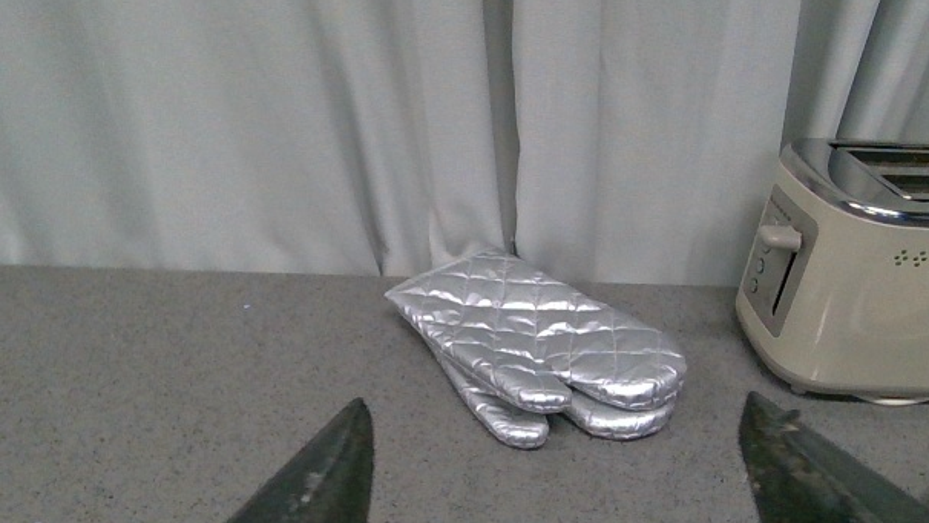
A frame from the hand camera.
Q1. Along the gripper's pointing direction, how far is the fingertip plane from the silver quilted mitt at (537, 348)?
A: 1782 mm B: 812 mm C: 370 mm D: 3911 mm
A1. C

